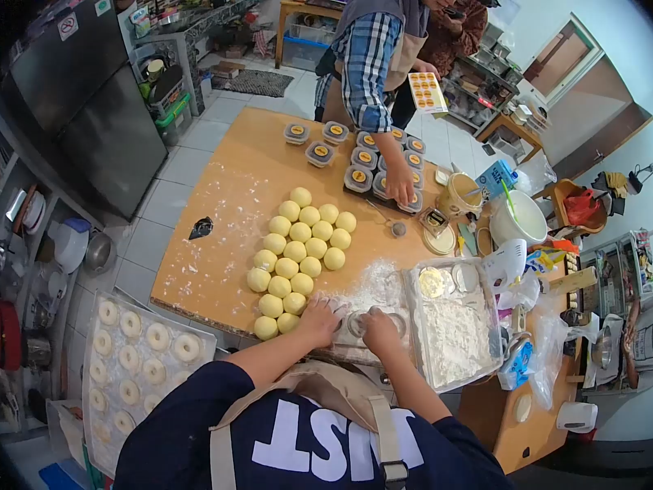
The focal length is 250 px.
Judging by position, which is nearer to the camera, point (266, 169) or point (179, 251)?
point (179, 251)

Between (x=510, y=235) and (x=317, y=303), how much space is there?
66.2 centimetres

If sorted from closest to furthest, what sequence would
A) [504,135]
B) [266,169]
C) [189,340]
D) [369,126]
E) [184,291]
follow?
[189,340]
[184,291]
[369,126]
[266,169]
[504,135]

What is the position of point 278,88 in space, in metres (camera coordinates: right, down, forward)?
(-0.423, -1.359, 1.845)

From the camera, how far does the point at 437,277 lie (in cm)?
66.4

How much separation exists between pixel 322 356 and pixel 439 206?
59.8 cm

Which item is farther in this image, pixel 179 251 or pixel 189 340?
pixel 179 251

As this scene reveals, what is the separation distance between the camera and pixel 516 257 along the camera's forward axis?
1.921 feet

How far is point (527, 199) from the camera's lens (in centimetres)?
68.9

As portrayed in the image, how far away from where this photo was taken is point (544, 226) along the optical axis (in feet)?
2.092

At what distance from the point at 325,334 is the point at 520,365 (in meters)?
0.668

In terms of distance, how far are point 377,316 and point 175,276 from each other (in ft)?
1.662

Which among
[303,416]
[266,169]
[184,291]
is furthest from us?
[266,169]

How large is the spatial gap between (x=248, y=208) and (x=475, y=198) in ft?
2.320

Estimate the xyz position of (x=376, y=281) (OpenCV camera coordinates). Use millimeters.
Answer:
(134, 99, 665)

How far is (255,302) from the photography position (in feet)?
1.927

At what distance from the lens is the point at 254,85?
5.941 ft

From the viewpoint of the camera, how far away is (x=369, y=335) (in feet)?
1.629

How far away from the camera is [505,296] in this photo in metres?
0.671

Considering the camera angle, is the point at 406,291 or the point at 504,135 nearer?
the point at 406,291

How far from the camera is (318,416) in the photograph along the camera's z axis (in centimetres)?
22.0

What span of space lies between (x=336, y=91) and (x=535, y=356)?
1.160m

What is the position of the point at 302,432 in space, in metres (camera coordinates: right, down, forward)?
(-0.026, 0.179, 0.191)
